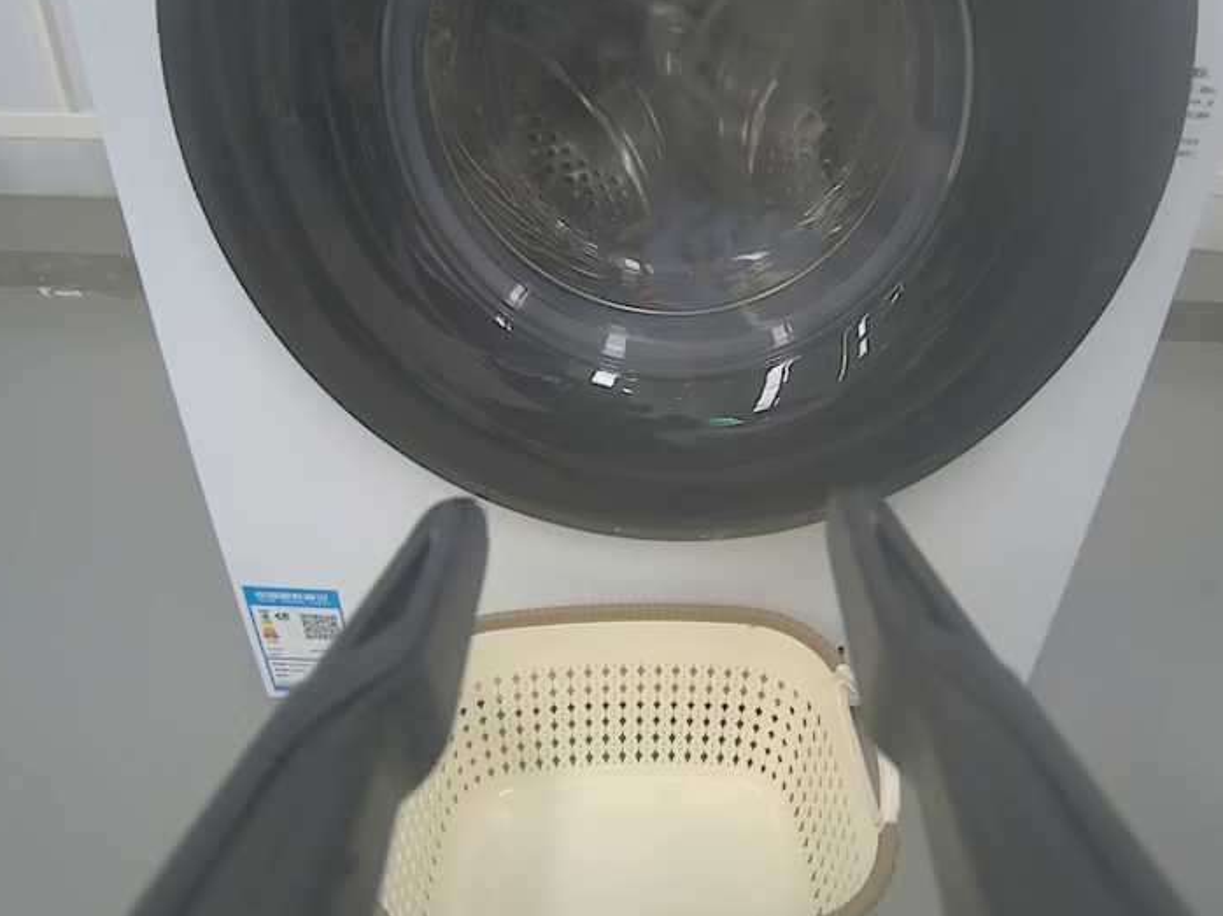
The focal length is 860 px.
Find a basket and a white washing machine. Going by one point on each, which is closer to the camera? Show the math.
Basket: pixel (647, 832), depth: about 55.7 cm
White washing machine: pixel (661, 79), depth: about 44.4 cm
Comparison: 44.4 < 55.7
Answer: white washing machine
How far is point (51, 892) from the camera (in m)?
0.493
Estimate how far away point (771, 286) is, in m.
0.486
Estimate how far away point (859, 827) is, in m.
0.458
